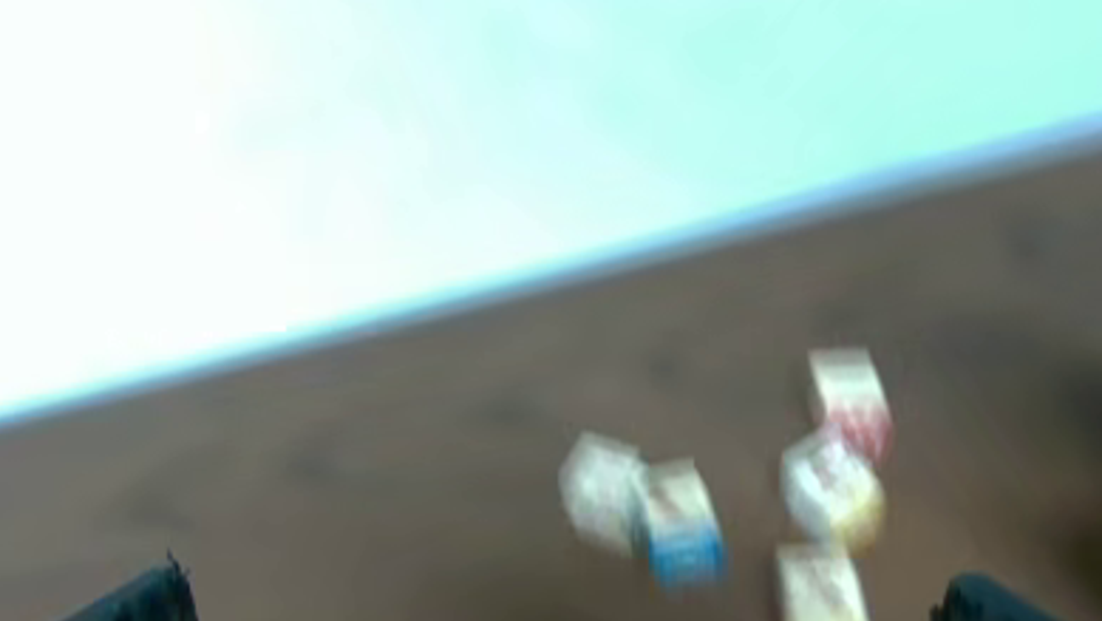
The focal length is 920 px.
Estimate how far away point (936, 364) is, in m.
0.506
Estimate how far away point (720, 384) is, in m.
0.514
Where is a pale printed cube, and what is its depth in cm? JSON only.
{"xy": [820, 579], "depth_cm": 39.3}
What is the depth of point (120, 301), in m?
0.526
